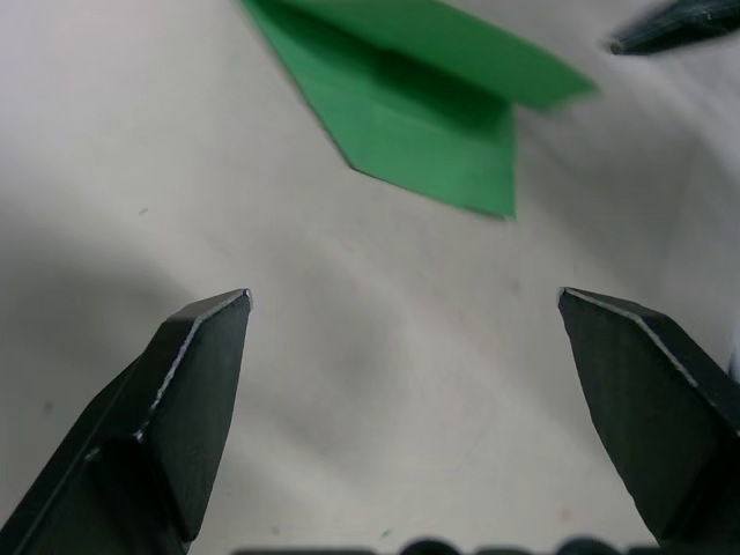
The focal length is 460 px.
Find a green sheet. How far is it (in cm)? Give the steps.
Position in the image: (417, 116)
Opposite edges: (254, 20), (515, 139)
Span in pixels = sqrt((515 - 254)^2 + (139 - 20)^2) = 287 px
Real span ≈ 13.2 cm
Depth = focal length * real span / span in pixels = 460 * 13.2 / 287 = 21.2 cm
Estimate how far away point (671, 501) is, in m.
0.07
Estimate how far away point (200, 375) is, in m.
0.07
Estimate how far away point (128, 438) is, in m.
0.06
